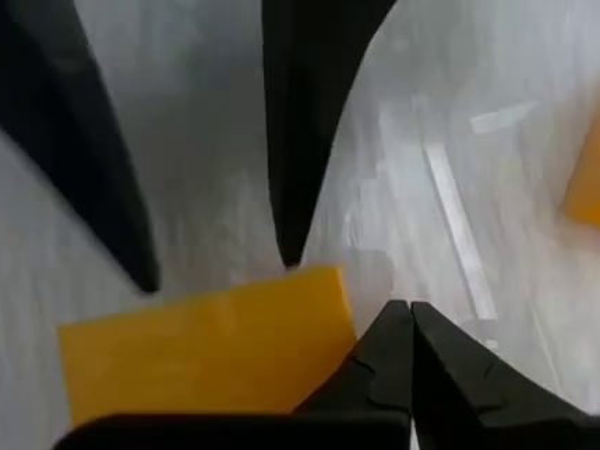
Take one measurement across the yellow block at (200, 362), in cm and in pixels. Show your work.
Physical size ≈ 6.4 cm
Edge pixels: (68, 393), (353, 328)
Size in pixels = √((353 − 68)² + (393 − 328)²) = 292 px
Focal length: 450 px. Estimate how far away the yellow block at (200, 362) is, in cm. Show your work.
Depth = focal length × physical size / size in pixels = 450 × 6.4 / 292 = 9.9 cm
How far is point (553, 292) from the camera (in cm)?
13.8
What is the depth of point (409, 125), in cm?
14.0
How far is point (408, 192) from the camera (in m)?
0.14
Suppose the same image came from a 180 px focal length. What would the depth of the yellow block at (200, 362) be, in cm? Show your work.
Depth = focal length × physical size / size in pixels = 180 × 6.4 / 292 = 3.9 cm
